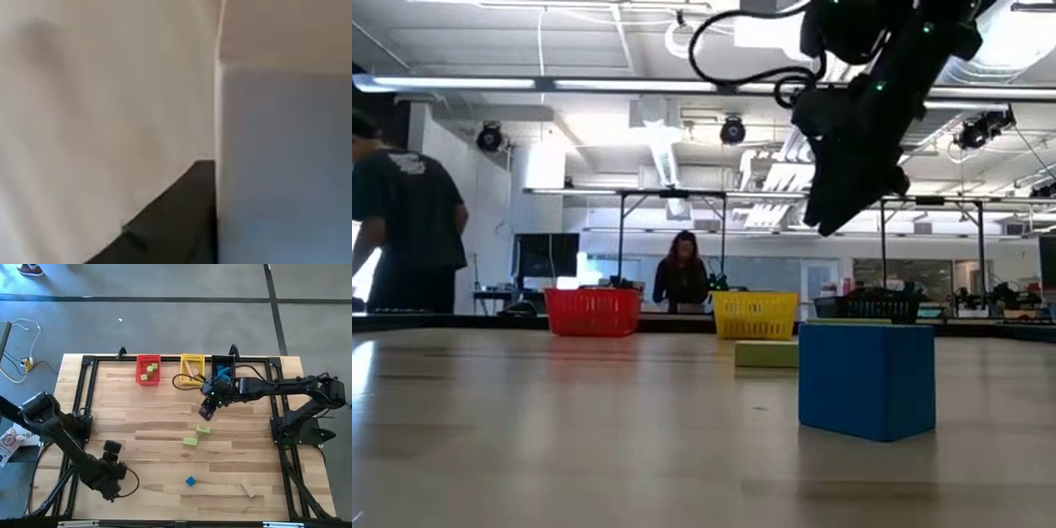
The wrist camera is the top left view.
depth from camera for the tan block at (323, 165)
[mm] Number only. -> 72
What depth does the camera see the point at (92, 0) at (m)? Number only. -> 0.142
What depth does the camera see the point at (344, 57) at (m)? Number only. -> 0.064
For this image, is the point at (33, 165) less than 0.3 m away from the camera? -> yes
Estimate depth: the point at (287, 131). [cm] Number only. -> 7.0
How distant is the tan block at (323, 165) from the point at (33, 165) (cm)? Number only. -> 12.4
